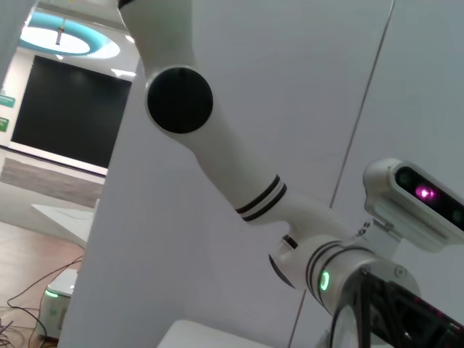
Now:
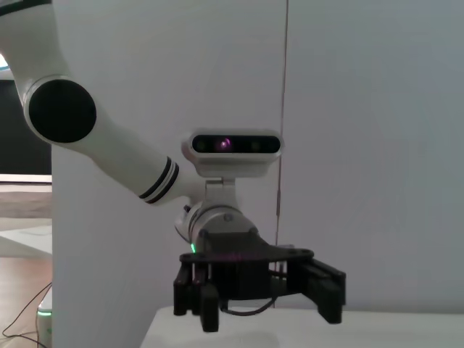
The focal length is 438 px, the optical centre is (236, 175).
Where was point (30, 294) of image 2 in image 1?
[42, 272]
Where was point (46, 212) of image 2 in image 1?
[77, 198]
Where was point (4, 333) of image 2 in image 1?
[9, 302]
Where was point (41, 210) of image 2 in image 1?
[72, 194]
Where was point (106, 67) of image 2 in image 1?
hidden
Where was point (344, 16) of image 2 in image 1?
[427, 83]
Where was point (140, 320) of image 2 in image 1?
[153, 327]
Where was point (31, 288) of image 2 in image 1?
[44, 266]
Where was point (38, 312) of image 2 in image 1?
[45, 290]
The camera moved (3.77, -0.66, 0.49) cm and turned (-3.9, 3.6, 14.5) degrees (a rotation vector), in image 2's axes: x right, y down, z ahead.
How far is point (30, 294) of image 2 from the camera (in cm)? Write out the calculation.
In image 1: (42, 272)
Lens distortion: small
Corrected for the turn = (42, 272) rotated by (3.9, -3.6, -14.5) degrees = (39, 293)
Shift in x = 39 − 30 = 9 px, too small to triangulate
Estimated depth ≈ 216.7 cm
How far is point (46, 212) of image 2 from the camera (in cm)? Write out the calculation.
In image 1: (77, 198)
Lens distortion: small
Corrected for the turn = (77, 198) rotated by (3.9, -3.6, -14.5) degrees = (54, 212)
Shift in x = 54 − 46 = 8 px, too small to triangulate
Estimated depth ≈ 342.3 cm
